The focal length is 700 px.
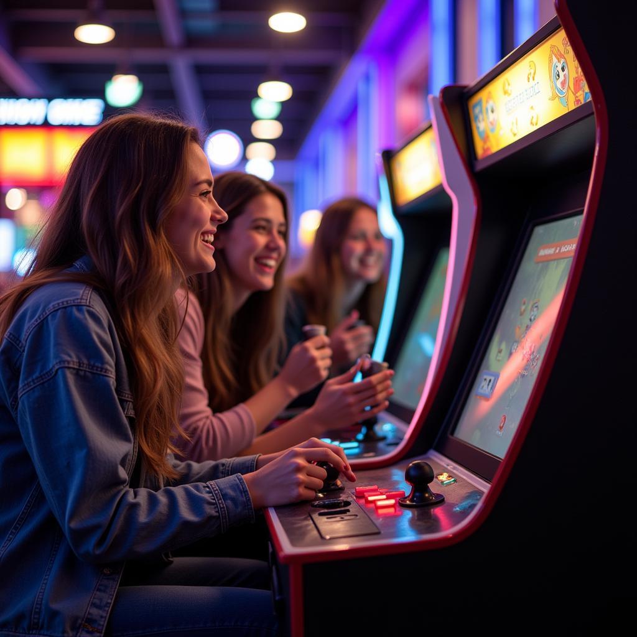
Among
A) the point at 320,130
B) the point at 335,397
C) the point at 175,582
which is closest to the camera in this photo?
the point at 175,582

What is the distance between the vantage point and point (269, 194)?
224 cm

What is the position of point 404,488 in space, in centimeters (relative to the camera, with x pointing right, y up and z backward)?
(16, -32, -133)

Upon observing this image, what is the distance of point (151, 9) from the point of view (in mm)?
5914

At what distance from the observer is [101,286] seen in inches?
46.9

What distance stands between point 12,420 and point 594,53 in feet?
3.51

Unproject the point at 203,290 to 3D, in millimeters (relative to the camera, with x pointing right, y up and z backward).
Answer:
(-327, 81, -2002)

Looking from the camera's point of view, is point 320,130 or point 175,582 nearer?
point 175,582

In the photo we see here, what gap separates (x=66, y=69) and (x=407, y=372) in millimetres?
7336

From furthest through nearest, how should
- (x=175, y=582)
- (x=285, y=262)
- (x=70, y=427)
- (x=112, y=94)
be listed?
(x=112, y=94), (x=285, y=262), (x=175, y=582), (x=70, y=427)

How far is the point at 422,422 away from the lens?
161 centimetres

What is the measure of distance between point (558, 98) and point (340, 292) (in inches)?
71.1

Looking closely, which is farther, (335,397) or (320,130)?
(320,130)

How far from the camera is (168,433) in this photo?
129 cm

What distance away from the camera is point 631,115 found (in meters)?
1.05

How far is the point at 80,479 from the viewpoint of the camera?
1.03 metres

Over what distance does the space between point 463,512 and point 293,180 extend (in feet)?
45.6

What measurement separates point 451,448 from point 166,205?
80 cm

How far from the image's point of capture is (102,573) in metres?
1.10

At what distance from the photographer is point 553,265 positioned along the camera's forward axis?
4.84ft

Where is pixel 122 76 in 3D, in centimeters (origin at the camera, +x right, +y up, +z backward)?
(-162, 200, -581)

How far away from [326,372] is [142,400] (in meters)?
0.88

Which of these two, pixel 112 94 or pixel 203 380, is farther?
pixel 112 94
